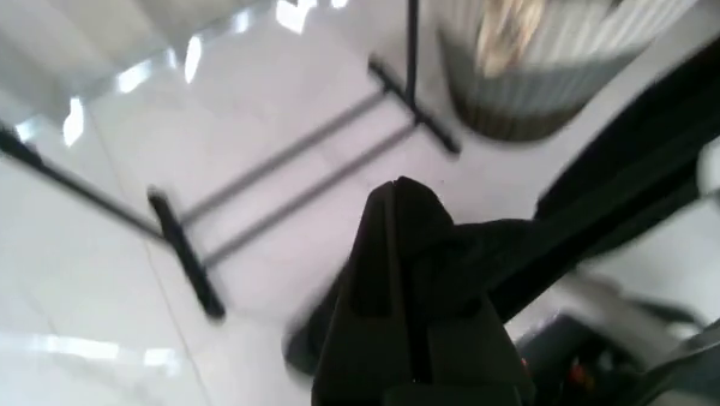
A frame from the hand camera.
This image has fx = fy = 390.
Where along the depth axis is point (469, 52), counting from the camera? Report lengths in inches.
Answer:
30.7
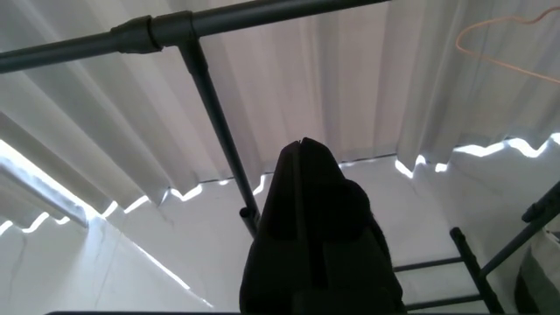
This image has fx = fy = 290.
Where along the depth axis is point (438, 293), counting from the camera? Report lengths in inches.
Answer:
42.2
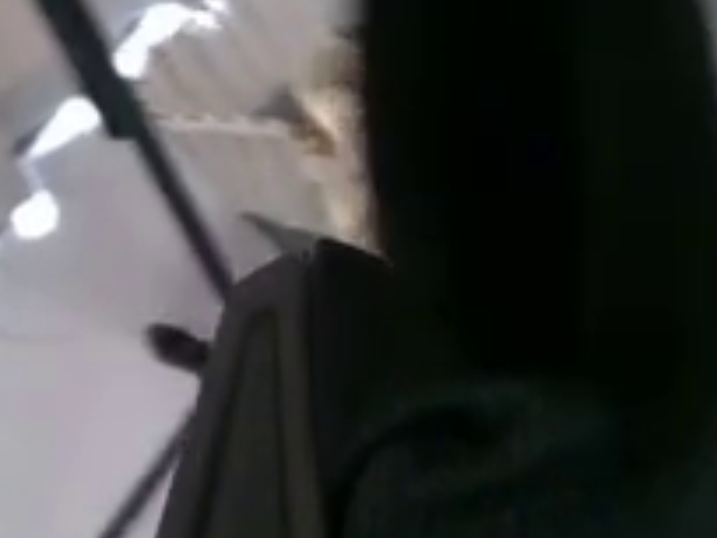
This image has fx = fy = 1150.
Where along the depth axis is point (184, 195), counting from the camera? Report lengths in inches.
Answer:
40.7
